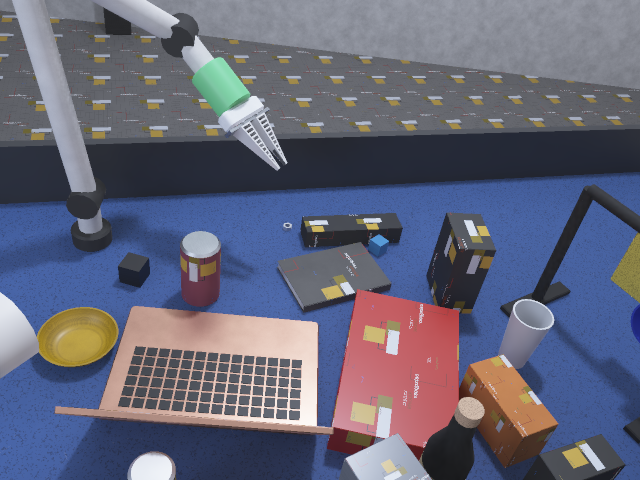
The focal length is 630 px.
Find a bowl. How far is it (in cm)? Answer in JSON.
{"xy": [77, 337], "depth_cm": 99.8}
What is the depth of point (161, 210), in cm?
126.8
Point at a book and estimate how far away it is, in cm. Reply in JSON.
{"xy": [332, 276], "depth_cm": 115.9}
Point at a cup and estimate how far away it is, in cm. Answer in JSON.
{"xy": [525, 335], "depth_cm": 100.1}
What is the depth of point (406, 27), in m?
3.61
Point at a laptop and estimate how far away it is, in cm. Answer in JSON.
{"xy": [213, 373], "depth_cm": 96.6}
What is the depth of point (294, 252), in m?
1.22
